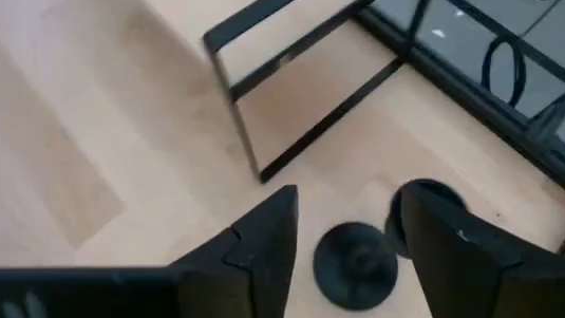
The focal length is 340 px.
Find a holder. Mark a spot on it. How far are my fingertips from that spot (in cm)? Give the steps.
Where the fingertips would meet: at (351, 197), depth ≈ 10.9 cm
Holder: at (357, 262), depth ≈ 27.8 cm
Ahead = object depth − fingertip depth = 27.8 − 10.9 = 16.9 cm
Right of the fingertips ≈ 2.2 cm
Down from the fingertips ≈ 8.2 cm
Straight-line distance = √(ahead² + right² + down²) = √(16.9² + 2.2² + 8.2²) = 18.9 cm
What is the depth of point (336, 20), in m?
0.20
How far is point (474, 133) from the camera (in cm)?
34.0
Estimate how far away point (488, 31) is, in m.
1.47
